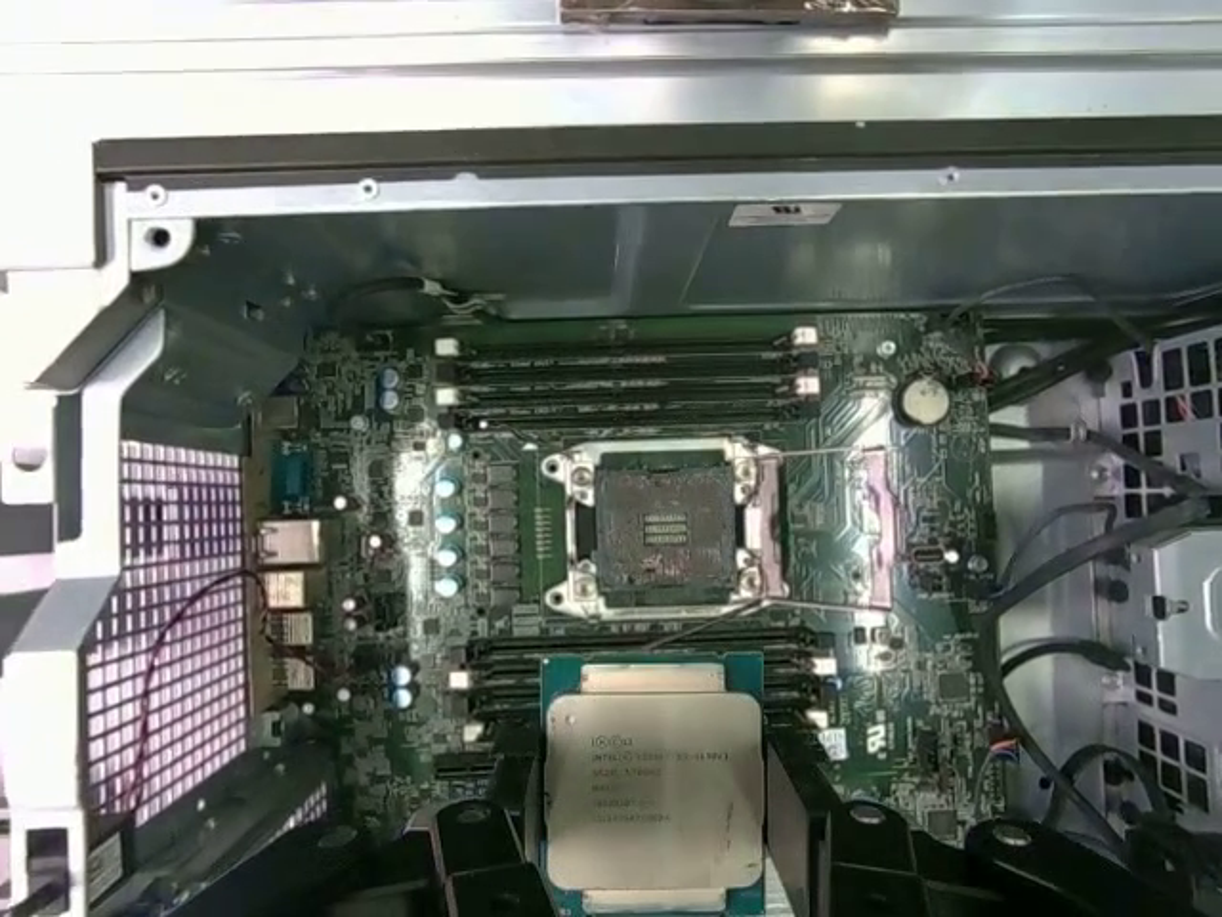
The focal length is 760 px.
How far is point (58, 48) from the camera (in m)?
0.177
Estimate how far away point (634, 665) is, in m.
0.157
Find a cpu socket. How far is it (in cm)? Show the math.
Position in the image: (673, 520)
Endpoints: (565, 531), (777, 524)
Size in pixels = √((777 - 565)² + (531 - 524)²) = 212 px
Actual size ≈ 9.0 cm
Distance from the camera = focal length × actual size / size in pixels = 760 × 9.0 / 212 = 32.3 cm
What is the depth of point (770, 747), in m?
0.143
